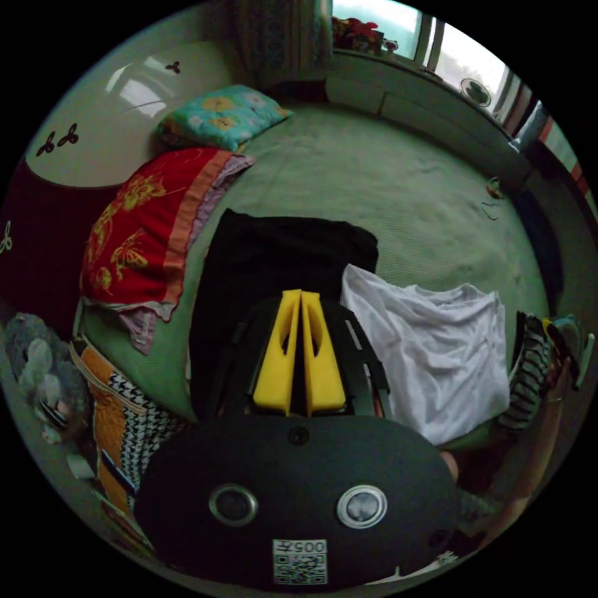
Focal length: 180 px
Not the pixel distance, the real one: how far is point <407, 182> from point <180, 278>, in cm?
Approximately 90.6 cm
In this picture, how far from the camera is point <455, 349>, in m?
Approximately 0.384 m
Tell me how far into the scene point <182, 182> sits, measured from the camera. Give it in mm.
Approximately 393 mm
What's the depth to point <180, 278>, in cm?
Approximately 40.9 cm
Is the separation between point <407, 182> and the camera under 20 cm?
No
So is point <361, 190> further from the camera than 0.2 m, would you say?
Yes
